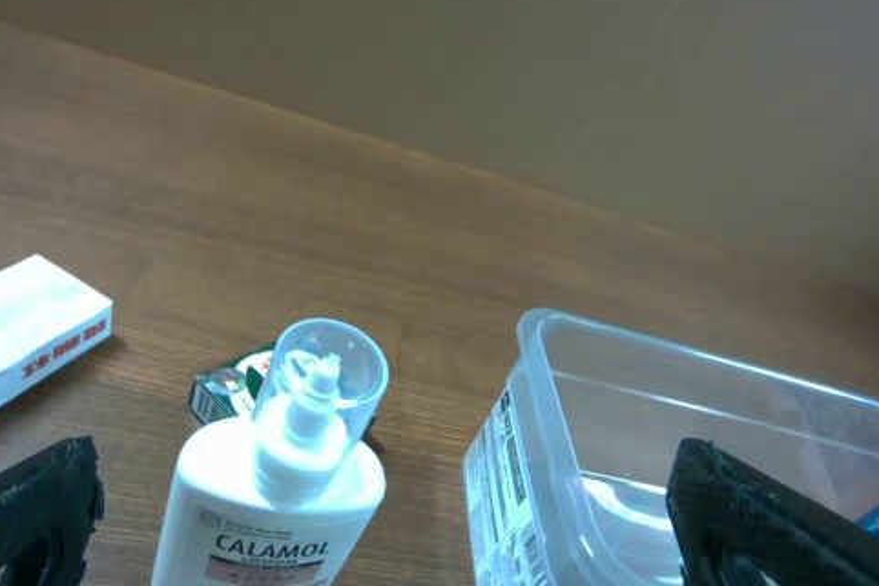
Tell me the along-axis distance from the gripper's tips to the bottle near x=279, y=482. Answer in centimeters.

4.1 centimeters

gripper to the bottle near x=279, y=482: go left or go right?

Left

